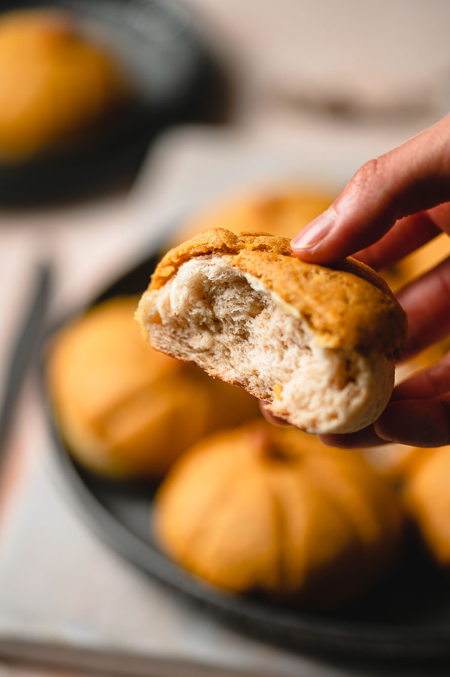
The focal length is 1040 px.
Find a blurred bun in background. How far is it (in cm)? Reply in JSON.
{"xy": [279, 516], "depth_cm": 32.8}
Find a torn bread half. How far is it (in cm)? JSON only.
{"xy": [279, 328], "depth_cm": 23.9}
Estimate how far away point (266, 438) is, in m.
0.34
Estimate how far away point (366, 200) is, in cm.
24.2
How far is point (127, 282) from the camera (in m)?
0.45
